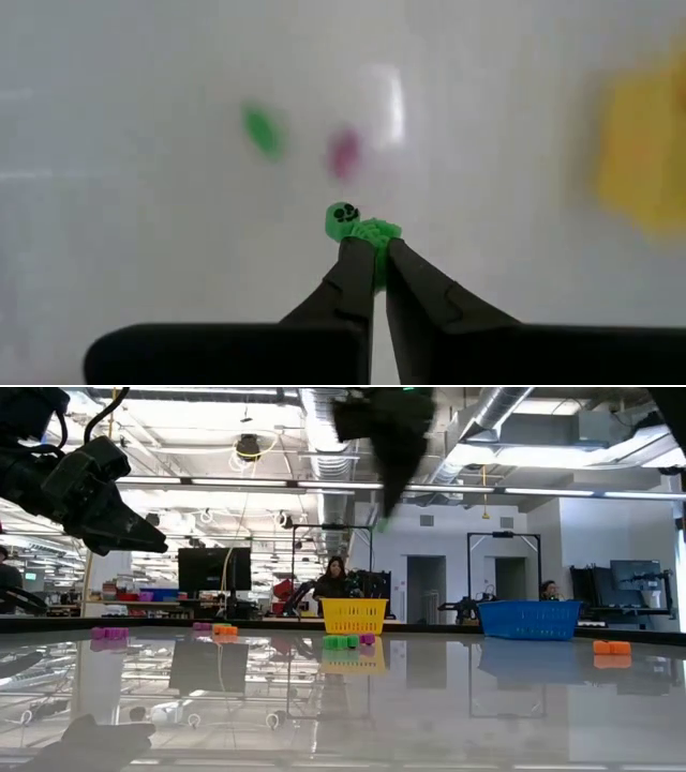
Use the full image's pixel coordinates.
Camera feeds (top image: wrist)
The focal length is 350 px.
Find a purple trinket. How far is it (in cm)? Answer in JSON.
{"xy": [343, 152], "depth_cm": 24.2}
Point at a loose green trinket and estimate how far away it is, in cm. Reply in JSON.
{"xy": [260, 129], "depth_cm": 23.4}
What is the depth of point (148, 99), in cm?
22.6
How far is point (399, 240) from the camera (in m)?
0.105
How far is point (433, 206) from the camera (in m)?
0.255
